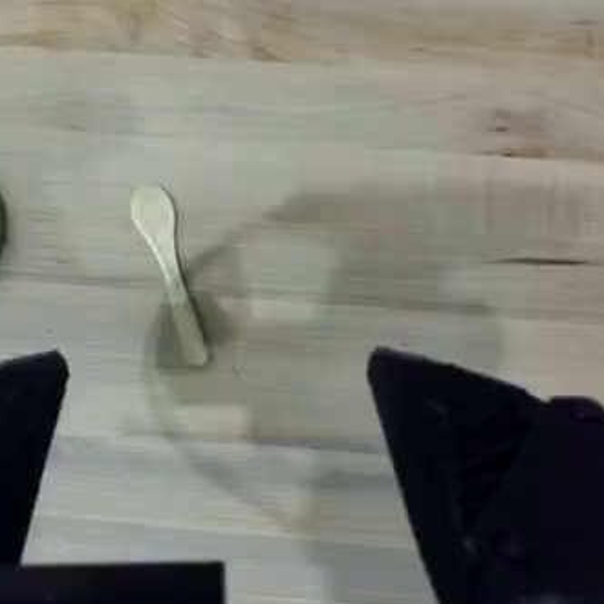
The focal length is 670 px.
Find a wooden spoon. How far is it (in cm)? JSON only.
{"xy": [152, 207], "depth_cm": 39.3}
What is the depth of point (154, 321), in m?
0.403
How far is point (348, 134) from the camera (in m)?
0.387
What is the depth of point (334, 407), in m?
0.403
